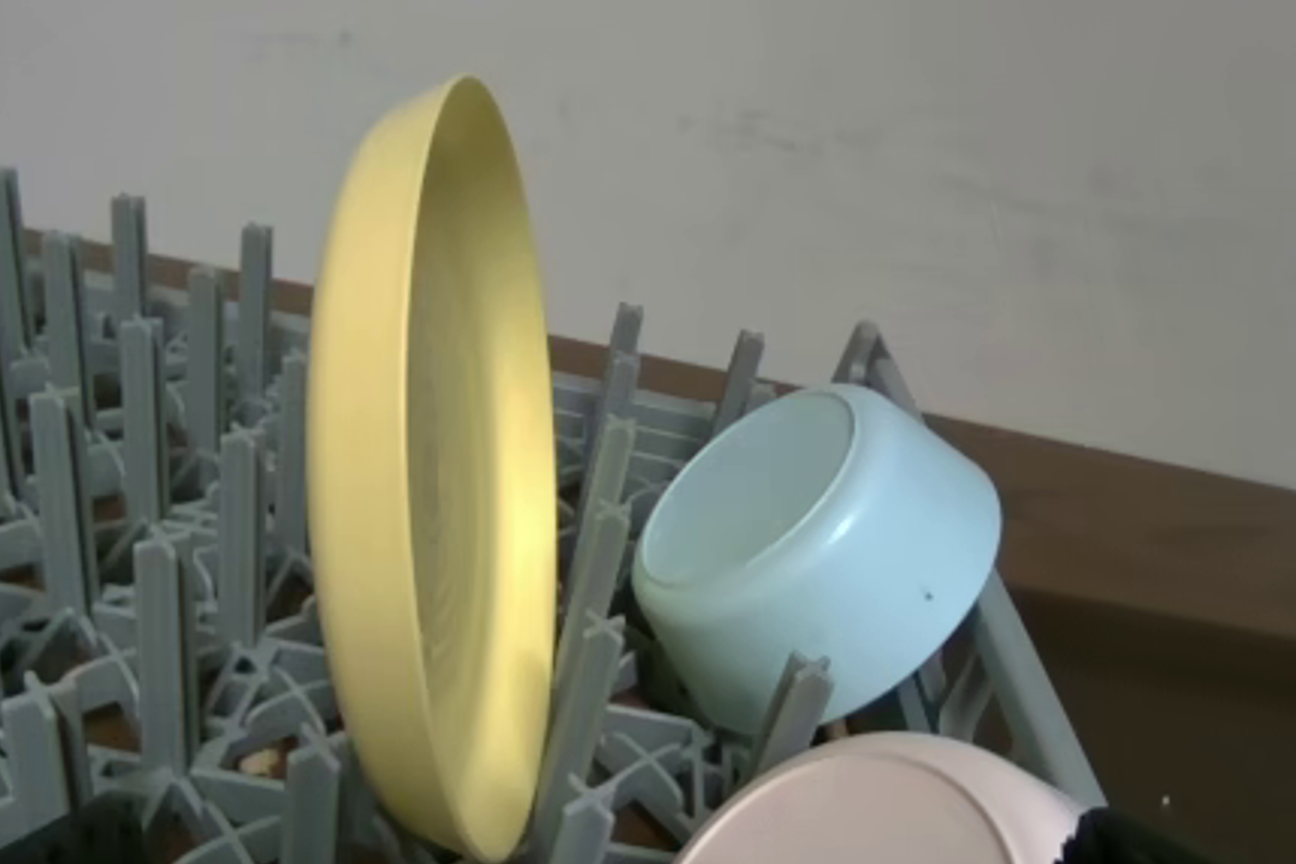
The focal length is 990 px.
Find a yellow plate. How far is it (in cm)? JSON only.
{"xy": [403, 641], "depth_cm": 16.2}
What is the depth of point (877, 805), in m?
0.178
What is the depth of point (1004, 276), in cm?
58.9
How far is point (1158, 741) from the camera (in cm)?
39.1
